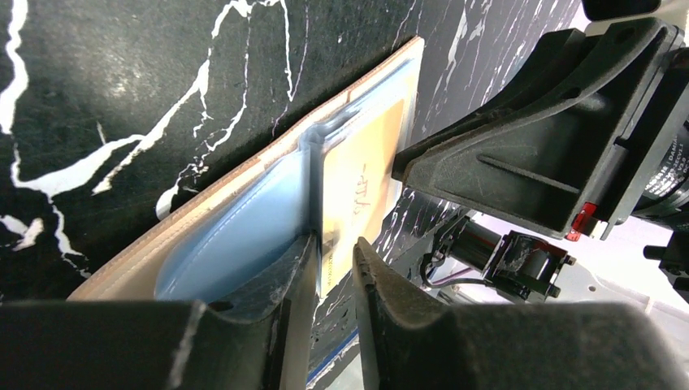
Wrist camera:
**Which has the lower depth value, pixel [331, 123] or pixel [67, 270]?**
Going with pixel [67, 270].

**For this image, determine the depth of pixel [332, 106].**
124 millimeters or so.

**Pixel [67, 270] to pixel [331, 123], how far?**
86 millimeters or so.

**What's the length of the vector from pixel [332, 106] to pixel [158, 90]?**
~63 millimeters

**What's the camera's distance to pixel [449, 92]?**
Roughly 229 millimeters from the viewpoint.

